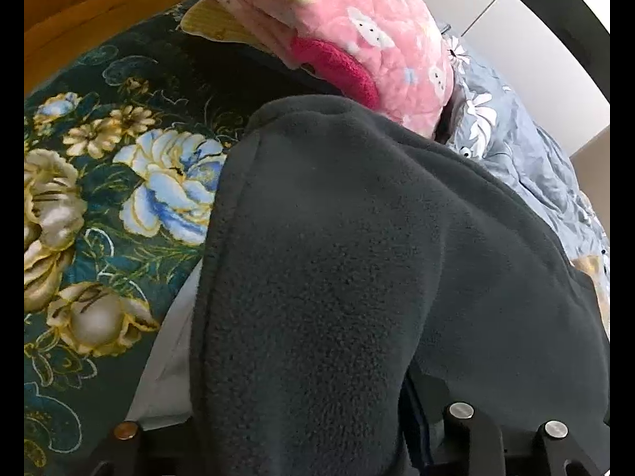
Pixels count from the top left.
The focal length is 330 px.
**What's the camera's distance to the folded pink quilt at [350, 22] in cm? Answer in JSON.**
{"result_cm": 33.9}

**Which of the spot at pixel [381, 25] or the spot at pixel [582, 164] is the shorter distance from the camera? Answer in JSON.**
{"result": "spot at pixel [381, 25]"}

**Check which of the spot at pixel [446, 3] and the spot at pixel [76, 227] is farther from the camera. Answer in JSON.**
{"result": "spot at pixel [446, 3]"}

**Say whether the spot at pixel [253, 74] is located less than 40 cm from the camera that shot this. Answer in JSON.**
{"result": false}

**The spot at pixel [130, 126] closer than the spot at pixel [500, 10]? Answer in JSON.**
{"result": true}

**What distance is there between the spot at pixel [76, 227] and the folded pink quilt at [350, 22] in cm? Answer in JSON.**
{"result_cm": 41.6}

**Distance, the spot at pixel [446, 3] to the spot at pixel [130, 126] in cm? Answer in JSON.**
{"result_cm": 148.8}

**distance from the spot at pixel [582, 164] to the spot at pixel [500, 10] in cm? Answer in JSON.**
{"result_cm": 235.9}

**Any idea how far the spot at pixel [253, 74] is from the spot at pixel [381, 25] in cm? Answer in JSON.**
{"result_cm": 31.9}

